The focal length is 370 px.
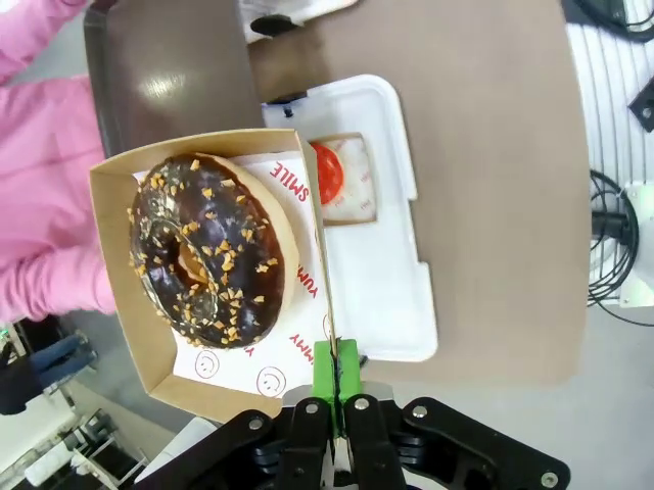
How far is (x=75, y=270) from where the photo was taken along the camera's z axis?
19.51 inches

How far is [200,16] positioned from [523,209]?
1.581 ft

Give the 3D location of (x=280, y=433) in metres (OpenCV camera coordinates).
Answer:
(-0.013, 0.052, 0.095)

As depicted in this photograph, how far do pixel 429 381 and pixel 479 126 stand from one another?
17.84 inches

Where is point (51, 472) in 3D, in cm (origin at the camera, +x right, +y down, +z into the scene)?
(-446.9, 363.2, 398.1)

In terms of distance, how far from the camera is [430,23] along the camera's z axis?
42.1cm

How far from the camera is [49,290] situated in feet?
1.661

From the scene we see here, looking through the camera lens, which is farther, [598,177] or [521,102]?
[598,177]

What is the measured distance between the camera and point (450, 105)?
0.456 m

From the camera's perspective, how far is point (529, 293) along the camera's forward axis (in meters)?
0.505

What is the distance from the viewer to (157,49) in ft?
1.239

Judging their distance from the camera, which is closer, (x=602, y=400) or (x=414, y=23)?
(x=414, y=23)

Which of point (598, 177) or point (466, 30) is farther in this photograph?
point (598, 177)

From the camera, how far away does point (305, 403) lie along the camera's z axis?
103mm

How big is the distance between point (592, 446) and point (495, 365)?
4.972 ft

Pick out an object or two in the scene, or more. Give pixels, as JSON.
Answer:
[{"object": "cardboard box", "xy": [124, 306]}, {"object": "chocolate donut", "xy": [208, 260]}]

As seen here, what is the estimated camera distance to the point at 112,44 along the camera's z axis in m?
0.403

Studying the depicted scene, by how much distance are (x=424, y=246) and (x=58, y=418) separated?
23.910ft
